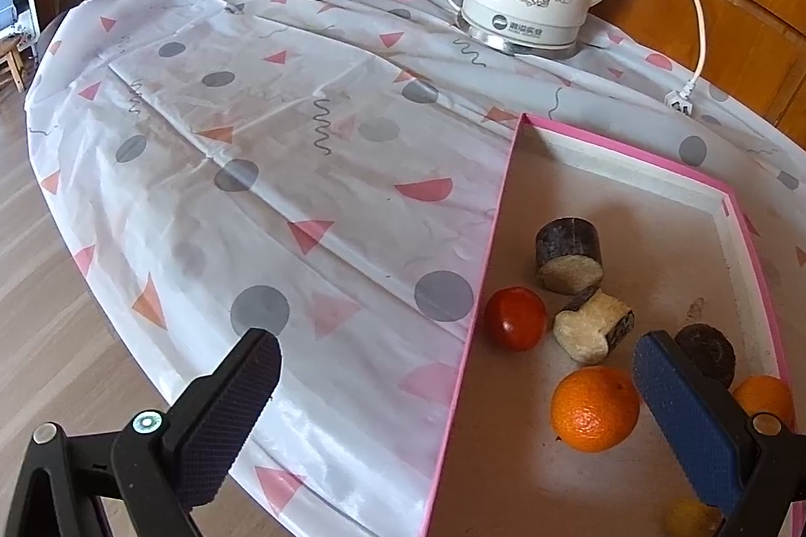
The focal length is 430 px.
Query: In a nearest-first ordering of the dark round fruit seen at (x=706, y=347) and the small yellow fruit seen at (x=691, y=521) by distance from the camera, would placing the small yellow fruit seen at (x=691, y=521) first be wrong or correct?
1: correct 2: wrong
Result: 1
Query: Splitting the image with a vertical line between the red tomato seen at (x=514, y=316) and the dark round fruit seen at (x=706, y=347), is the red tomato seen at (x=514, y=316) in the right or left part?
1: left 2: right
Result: 1
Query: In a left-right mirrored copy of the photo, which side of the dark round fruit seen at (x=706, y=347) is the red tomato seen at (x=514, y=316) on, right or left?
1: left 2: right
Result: 2
